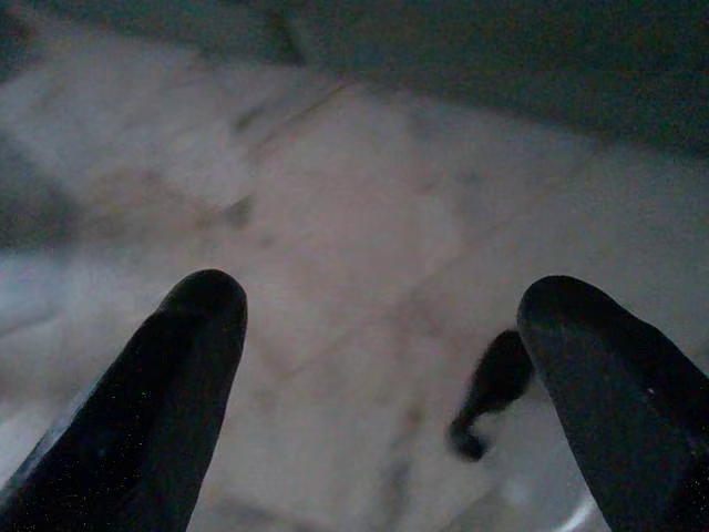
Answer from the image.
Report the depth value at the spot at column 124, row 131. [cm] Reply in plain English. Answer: 84.9 centimeters from the camera.
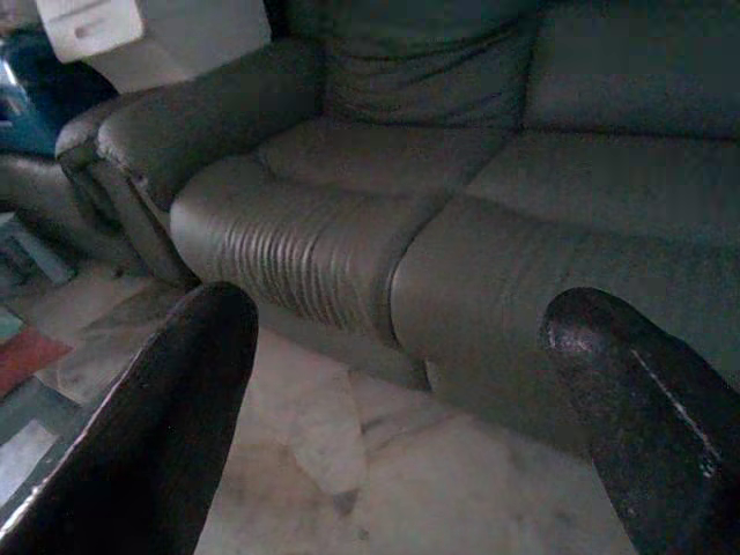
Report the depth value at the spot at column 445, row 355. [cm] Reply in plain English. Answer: 66.0 centimeters from the camera.
